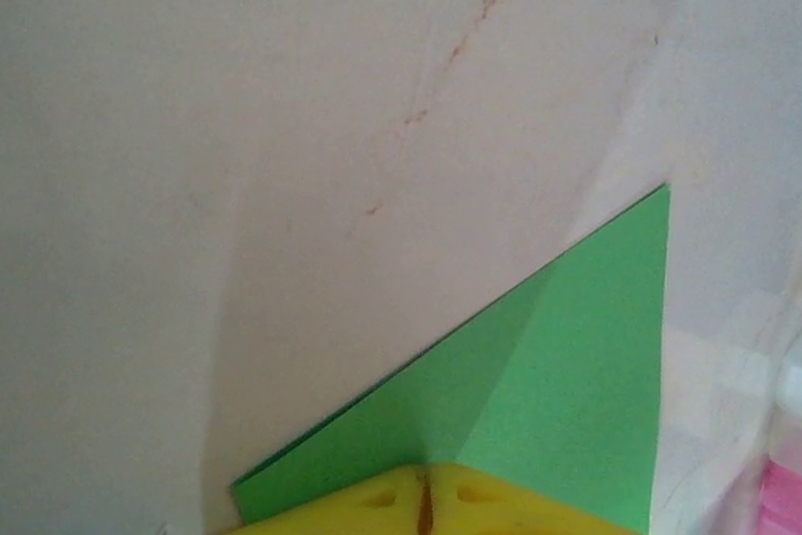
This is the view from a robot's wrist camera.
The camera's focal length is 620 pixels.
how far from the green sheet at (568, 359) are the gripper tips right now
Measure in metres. roughly 0.038m
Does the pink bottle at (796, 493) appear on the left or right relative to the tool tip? The answer is right.
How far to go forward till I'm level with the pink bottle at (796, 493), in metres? About 0.114m, forward only.
